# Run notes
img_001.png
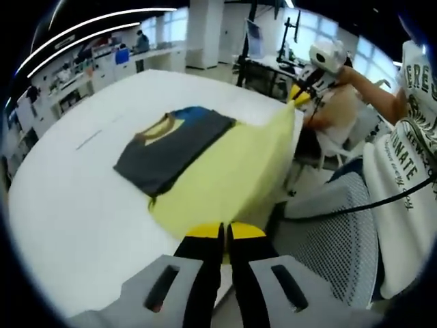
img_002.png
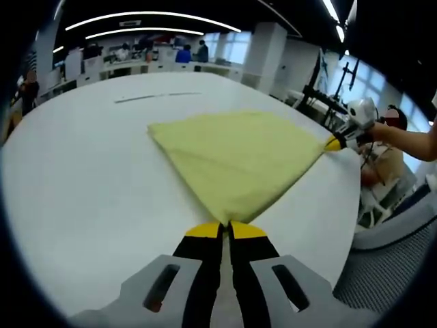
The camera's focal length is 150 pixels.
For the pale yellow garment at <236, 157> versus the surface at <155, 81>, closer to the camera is the pale yellow garment at <236, 157>.
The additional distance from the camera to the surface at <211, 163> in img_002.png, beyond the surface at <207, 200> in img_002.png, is 4.5cm.
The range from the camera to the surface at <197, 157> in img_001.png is 32.3cm.
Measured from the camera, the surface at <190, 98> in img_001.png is 53.3cm away.
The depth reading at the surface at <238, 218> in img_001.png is 12.0cm.
